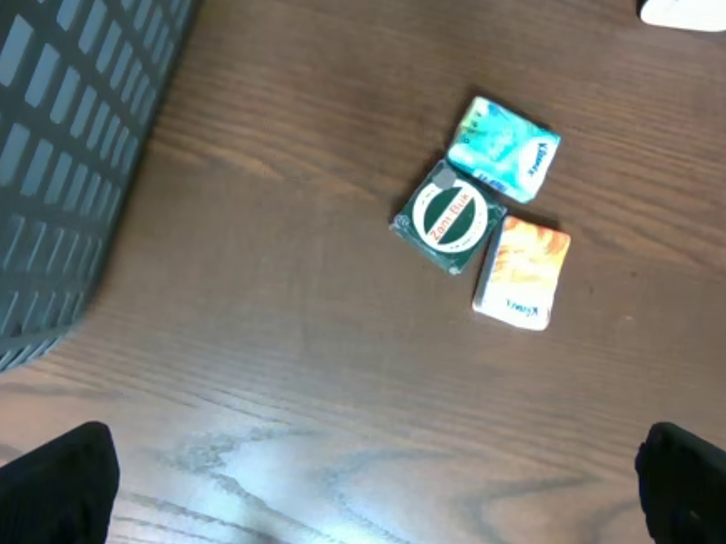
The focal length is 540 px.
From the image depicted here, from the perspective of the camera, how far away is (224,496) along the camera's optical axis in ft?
1.32

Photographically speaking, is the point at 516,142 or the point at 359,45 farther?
the point at 359,45

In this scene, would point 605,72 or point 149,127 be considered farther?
point 605,72

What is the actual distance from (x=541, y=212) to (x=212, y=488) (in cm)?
32.8

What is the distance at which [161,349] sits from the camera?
406 millimetres

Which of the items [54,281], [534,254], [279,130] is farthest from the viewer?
[279,130]

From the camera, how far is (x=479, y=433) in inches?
16.38

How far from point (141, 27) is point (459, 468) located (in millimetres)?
370

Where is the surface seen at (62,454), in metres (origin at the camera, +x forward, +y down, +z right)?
(0.082, 0.027, -0.045)

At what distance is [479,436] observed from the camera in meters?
0.42

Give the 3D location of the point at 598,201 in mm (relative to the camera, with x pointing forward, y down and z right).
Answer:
(435, -58, 191)

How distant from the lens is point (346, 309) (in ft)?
1.36

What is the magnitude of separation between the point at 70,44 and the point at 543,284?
1.068ft

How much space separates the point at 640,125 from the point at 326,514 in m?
0.40

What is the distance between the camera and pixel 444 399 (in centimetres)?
41.6

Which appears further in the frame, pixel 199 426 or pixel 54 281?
pixel 199 426

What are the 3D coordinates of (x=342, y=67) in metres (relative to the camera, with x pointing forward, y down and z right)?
(0.429, -0.163, -0.016)

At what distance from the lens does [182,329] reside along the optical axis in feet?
1.34

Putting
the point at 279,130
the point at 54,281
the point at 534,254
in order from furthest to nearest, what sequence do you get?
the point at 279,130 → the point at 534,254 → the point at 54,281

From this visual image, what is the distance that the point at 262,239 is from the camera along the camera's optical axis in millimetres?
416

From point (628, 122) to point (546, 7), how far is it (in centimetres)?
11.8

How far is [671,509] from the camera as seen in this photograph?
0.09 m

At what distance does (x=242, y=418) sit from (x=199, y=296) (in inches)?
3.80
